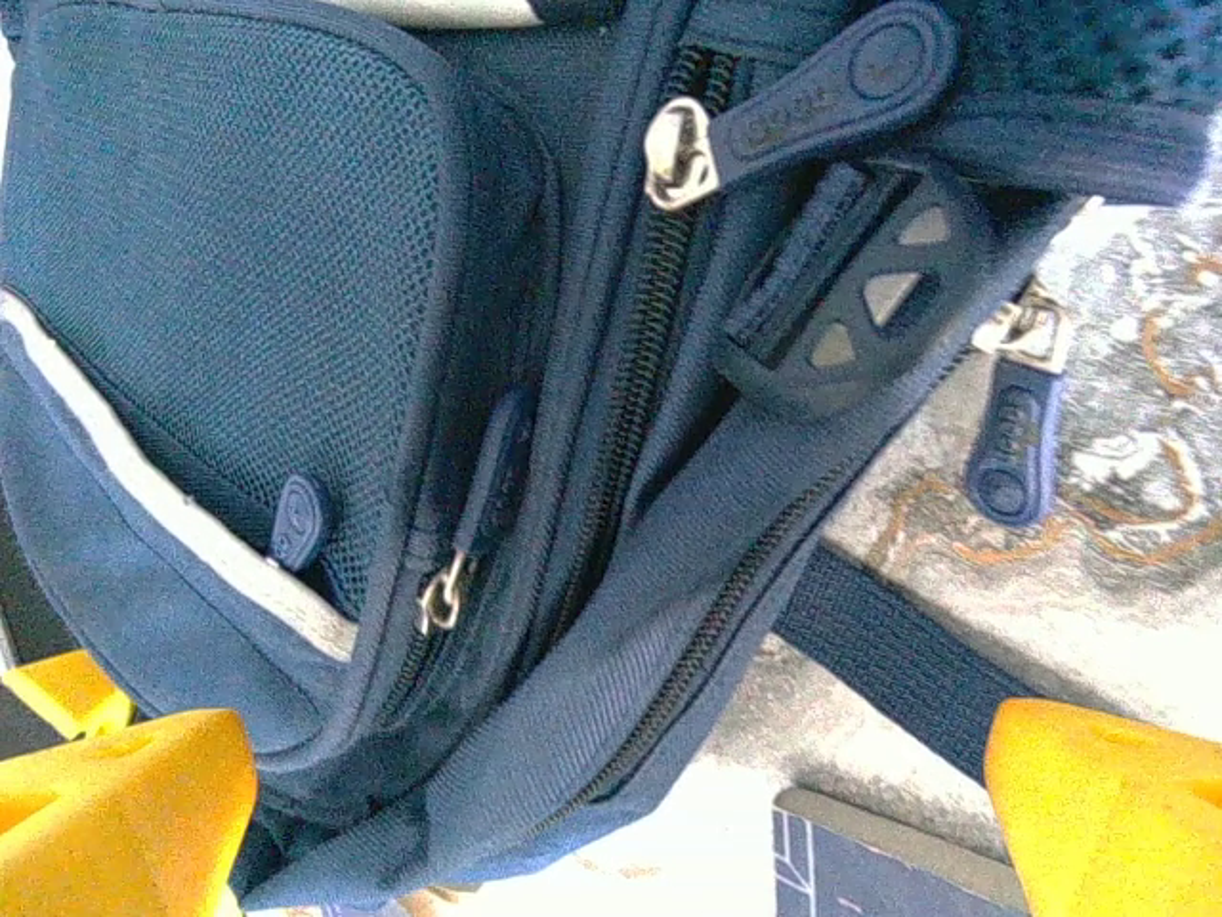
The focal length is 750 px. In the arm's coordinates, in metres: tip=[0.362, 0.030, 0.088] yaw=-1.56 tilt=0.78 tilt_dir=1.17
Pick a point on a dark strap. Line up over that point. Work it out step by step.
Dark strap: at (846, 619)
Spot straight below the gripper: (863, 596)
Offset right in the image ≈ -0.003 m
Offset up in the image ≈ -0.006 m
Image right, in the arm's axes = (cos(yaw), sin(yaw)) = (cos(-1.56), sin(-1.56)) = (0.011, -1.000)
Image up, in the arm's axes = (-sin(yaw), cos(yaw)) = (1.000, 0.011)
Move = offset right * image right + offset up * image up = -0.003 * (0.011, -1.000) + (-0.006) * (1.000, 0.011) = (-0.006, 0.003) m
Goal = tip + move = (0.362, 0.030) + (-0.006, 0.003) = (0.356, 0.033) m
Distance to move = sqrt((-0.006)^2 + 0.003^2) = 0.007 m
Lined up already (within 0.02 m)? 0.007 < 0.02, so yes
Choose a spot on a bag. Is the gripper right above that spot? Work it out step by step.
Bag: at (440, 425)
Spot straight below the gripper: (863, 596)
Offset right in the image ≈ -0.047 m
Offset up in the image ≈ 0.036 m
Image right, in the arm's axes = (cos(yaw), sin(yaw)) = (cos(-1.56), sin(-1.56)) = (0.011, -1.000)
Image up, in the arm's axes = (-sin(yaw), cos(yaw)) = (1.000, 0.011)
Move = offset right * image right + offset up * image up = -0.047 * (0.011, -1.000) + 0.036 * (1.000, 0.011) = (0.035, 0.047) m
Goal = tip + move = (0.362, 0.030) + (0.035, 0.047) = (0.397, 0.077) m
Distance to move = sqrt(0.035^2 + 0.047^2) = 0.059 m
Lined up (within 0.02 m)? 0.059 >= 0.02, so no
